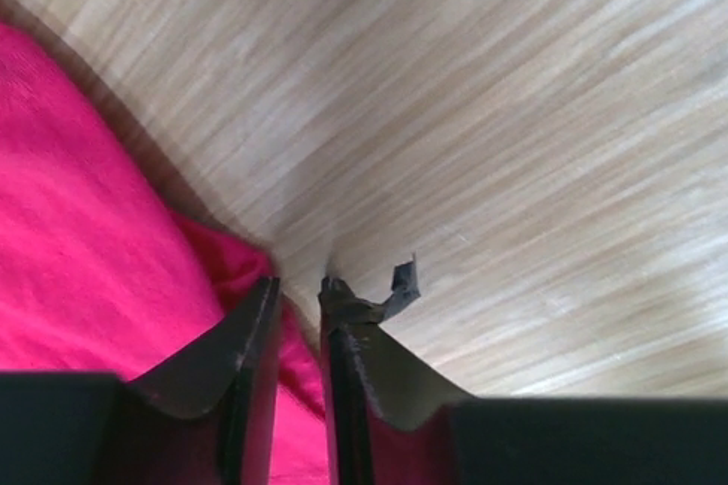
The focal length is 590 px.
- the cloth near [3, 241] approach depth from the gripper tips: 1.5cm
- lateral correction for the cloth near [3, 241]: left
